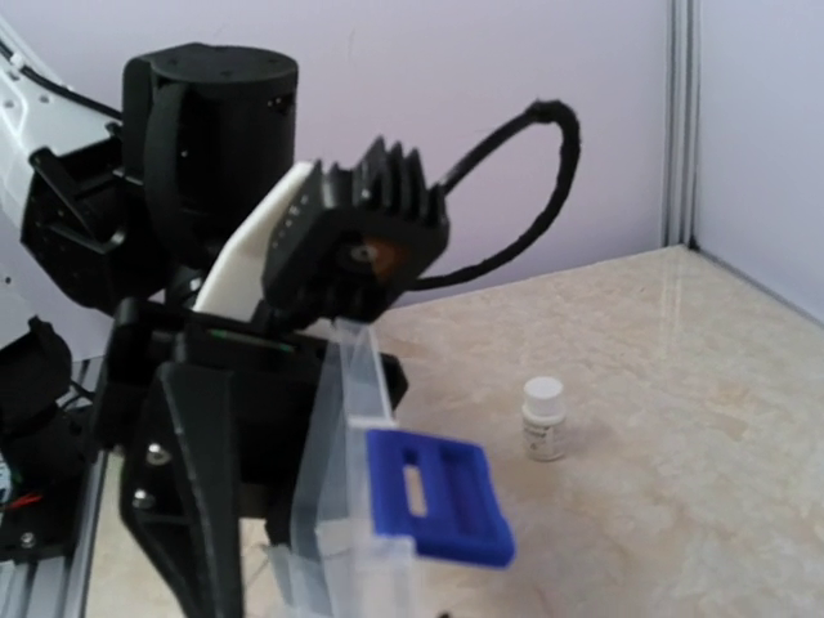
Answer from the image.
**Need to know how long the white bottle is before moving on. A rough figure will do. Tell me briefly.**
It's 6 cm long.

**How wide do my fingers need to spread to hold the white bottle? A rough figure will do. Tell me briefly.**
About 3 cm, judging by the image.

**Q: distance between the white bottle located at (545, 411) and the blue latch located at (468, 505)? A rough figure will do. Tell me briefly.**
I get 40 cm.

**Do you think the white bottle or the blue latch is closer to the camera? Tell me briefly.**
I'd say the blue latch.

